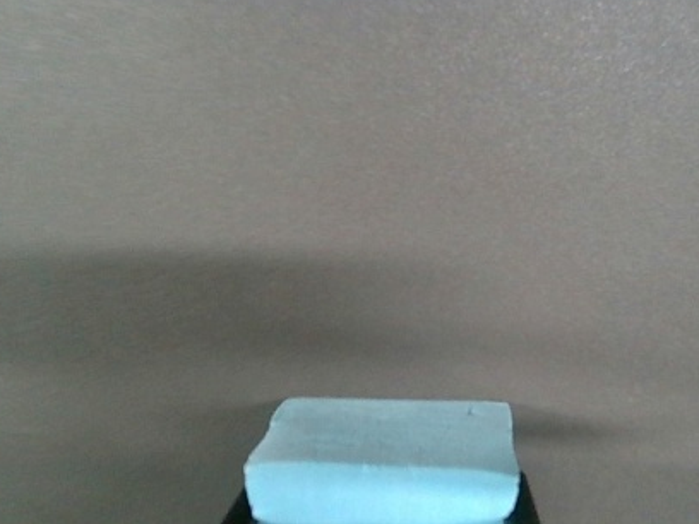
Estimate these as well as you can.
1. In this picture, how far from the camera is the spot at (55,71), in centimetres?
18.0 centimetres.
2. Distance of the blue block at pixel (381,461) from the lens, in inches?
5.7 inches.
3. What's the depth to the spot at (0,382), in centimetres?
19.6 centimetres.
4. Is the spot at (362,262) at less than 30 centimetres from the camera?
Yes.
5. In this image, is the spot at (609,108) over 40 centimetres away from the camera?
No.
